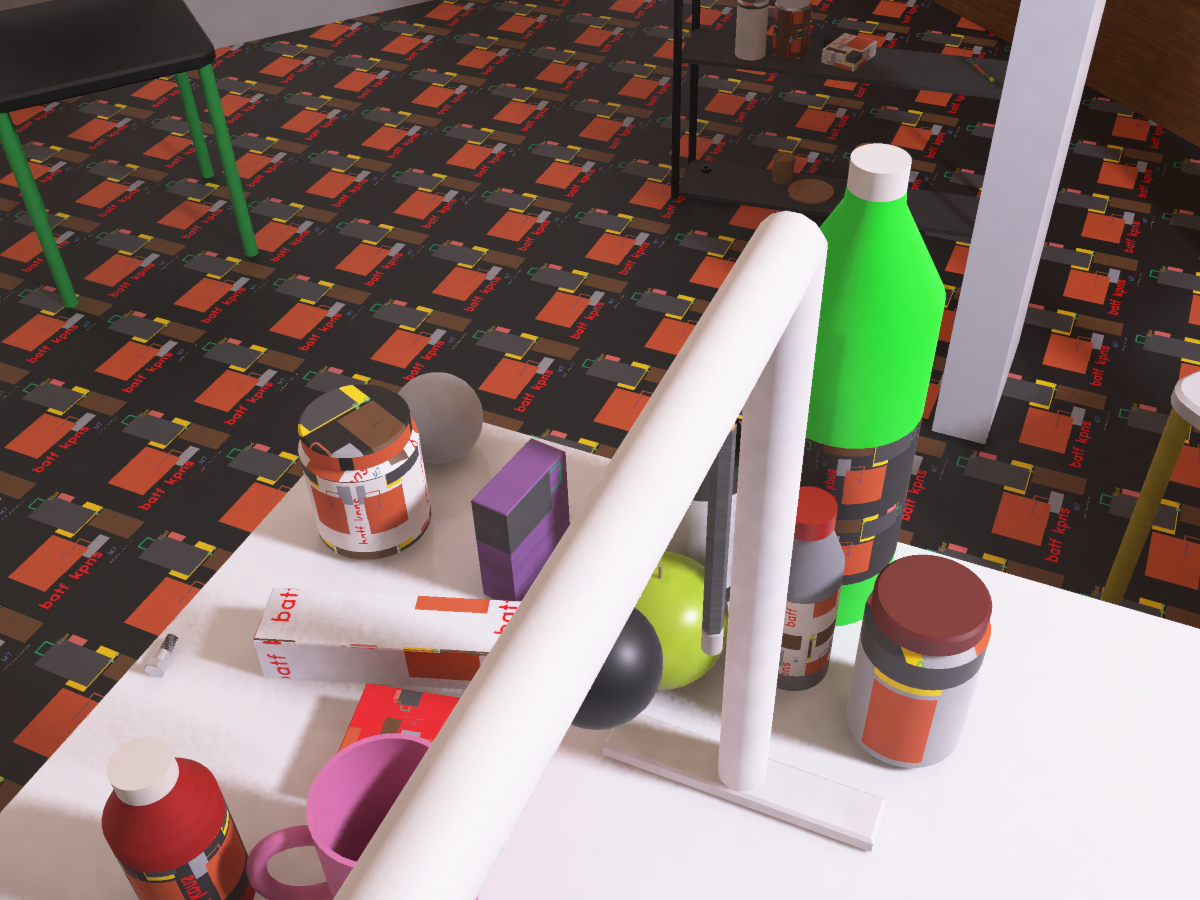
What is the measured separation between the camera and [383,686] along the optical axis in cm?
73.4

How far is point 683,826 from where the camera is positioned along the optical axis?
692 millimetres

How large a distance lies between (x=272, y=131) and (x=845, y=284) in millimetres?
2712

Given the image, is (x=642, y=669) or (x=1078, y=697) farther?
(x=1078, y=697)

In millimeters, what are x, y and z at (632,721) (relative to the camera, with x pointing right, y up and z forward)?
(19, -160, 730)

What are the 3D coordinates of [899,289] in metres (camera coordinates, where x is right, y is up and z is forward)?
(0.153, 0.082, 0.633)

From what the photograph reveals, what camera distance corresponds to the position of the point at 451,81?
10.679 ft

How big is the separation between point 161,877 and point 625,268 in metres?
2.095

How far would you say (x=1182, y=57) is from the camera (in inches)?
112.82

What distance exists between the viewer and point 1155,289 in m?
2.492

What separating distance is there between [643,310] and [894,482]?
179.1 cm

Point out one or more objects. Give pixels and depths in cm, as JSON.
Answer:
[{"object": "jar", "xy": [364, 471], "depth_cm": 79.1}, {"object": "box", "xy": [378, 637], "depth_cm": 75.1}]

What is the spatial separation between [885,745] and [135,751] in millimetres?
401

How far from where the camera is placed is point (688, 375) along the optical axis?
0.388 m

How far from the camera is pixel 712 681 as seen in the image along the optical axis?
0.765 meters

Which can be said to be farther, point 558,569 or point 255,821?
point 255,821

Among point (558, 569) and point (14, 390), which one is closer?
point (558, 569)

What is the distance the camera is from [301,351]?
2413mm
